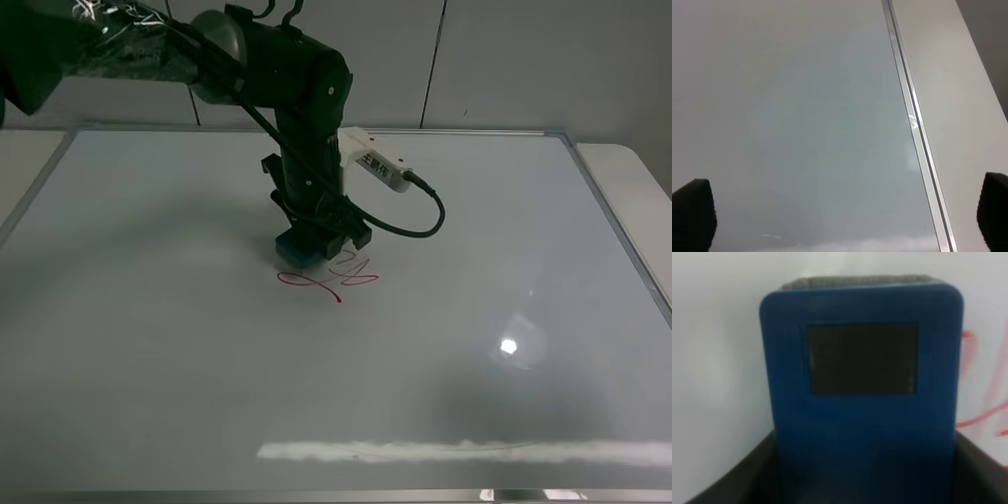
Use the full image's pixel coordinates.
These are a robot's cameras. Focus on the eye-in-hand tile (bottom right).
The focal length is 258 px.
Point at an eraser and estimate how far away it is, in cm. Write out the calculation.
Location: (861, 384)
Opposite edges: (769, 389), (956, 389)
Size in the image = 956 − 769 = 187 px
True size ≈ 5.6 cm
Distance = focal length × true size / size in the image = 258 × 5.6 / 187 = 7.7 cm
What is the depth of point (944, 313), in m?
0.072
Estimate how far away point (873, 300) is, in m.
0.073
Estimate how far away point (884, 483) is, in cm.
8.4
